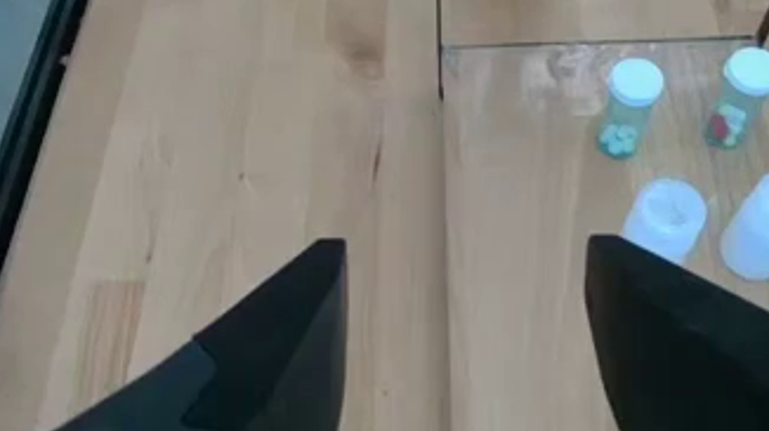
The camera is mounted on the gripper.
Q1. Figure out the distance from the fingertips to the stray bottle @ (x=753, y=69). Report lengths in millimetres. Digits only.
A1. 332

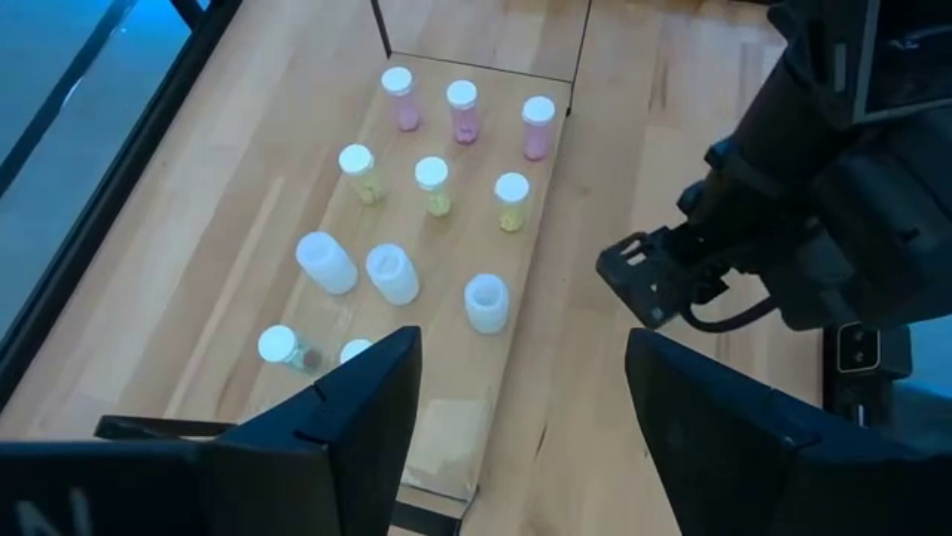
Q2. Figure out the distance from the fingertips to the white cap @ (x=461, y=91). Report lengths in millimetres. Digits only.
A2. 357

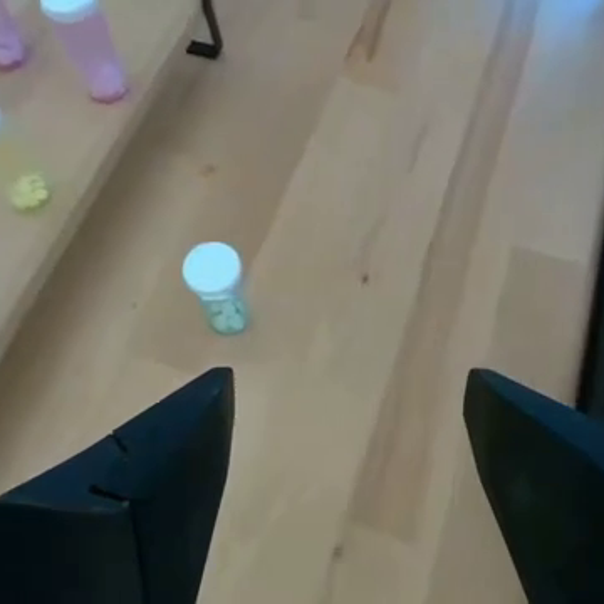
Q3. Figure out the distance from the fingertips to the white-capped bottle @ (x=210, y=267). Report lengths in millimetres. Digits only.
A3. 155

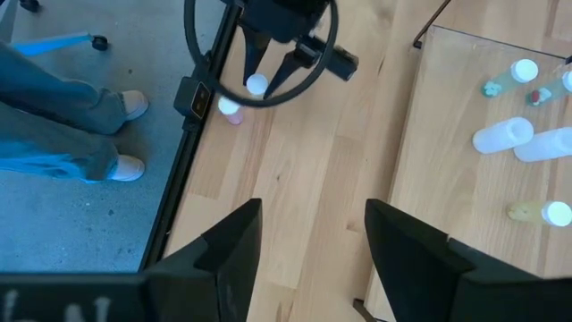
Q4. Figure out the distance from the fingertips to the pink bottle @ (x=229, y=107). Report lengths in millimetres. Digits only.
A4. 292

